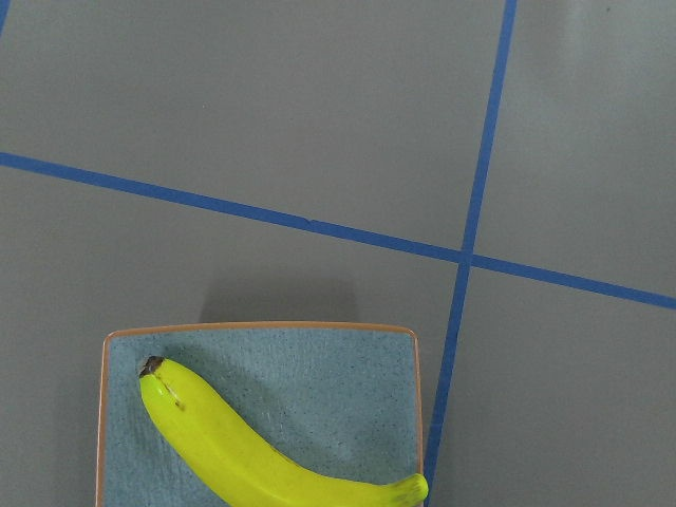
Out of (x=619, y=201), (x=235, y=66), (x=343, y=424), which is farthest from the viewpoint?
(x=619, y=201)

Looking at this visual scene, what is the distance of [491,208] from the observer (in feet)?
1.373

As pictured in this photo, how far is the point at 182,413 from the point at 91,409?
11.9cm

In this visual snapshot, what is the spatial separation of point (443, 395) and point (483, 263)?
0.377ft

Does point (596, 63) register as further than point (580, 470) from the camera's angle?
Yes

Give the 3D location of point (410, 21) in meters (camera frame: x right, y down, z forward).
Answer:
(0.062, -0.201, 0.421)

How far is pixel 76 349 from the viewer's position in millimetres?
375

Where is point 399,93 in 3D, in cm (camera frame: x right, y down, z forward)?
(5.2, -13.8, 41.6)

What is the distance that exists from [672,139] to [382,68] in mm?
271

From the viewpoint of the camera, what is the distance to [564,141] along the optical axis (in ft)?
1.411

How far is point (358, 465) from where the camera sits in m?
0.340

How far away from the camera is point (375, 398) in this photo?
34.1 centimetres

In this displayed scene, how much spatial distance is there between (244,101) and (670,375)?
434mm

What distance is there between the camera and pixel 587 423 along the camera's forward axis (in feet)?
1.362

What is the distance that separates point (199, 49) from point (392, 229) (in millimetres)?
216

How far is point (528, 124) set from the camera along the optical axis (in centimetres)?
42.7

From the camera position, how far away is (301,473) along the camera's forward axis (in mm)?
319

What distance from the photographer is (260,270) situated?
0.393 meters

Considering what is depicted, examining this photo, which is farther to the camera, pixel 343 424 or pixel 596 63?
pixel 596 63

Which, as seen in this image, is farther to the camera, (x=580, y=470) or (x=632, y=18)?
(x=632, y=18)

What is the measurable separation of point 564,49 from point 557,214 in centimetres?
15.0

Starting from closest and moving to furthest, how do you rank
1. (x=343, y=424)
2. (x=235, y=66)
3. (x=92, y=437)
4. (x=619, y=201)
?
(x=343, y=424)
(x=92, y=437)
(x=235, y=66)
(x=619, y=201)

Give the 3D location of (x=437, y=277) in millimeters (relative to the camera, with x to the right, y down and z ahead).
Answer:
(83, 18, 409)
